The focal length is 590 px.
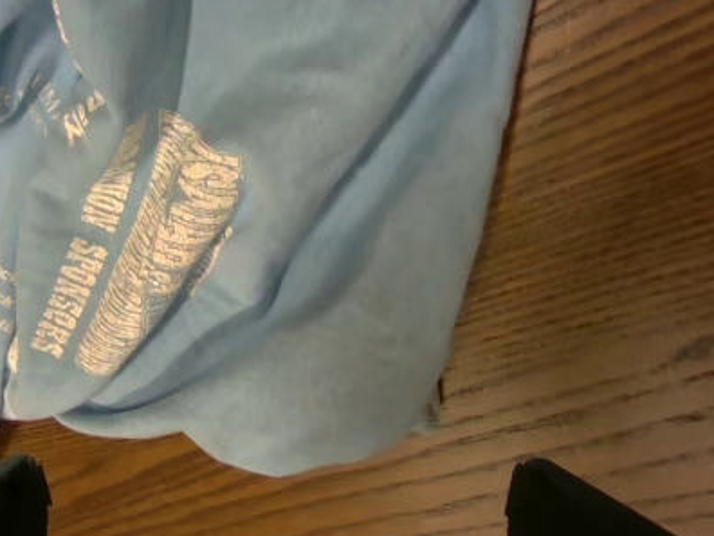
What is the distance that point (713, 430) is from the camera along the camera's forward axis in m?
0.17

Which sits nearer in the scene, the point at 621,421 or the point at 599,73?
the point at 599,73

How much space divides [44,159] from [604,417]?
0.619ft

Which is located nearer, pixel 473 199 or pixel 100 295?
pixel 473 199

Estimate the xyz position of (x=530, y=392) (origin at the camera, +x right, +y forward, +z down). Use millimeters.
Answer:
(51, 182, 37)

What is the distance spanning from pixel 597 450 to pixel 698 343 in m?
0.04

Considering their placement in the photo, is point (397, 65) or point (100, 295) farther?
point (100, 295)

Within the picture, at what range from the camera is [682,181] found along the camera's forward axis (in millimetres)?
154

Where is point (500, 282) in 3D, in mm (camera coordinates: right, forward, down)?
(40, 174, 4)

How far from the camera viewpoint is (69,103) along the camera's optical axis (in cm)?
16.9

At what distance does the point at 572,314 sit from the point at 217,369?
107mm

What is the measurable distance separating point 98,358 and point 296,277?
74mm

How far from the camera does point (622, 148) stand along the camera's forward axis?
15.4 cm

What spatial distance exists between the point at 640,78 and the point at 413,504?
14.8 cm

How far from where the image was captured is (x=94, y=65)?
5.77 inches

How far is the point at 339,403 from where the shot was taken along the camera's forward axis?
6.78 inches

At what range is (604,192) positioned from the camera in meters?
0.16

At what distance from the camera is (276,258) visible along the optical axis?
0.17 m

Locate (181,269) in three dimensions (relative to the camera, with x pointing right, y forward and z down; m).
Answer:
(-0.053, 0.171, 0.001)

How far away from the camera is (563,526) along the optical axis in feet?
0.27
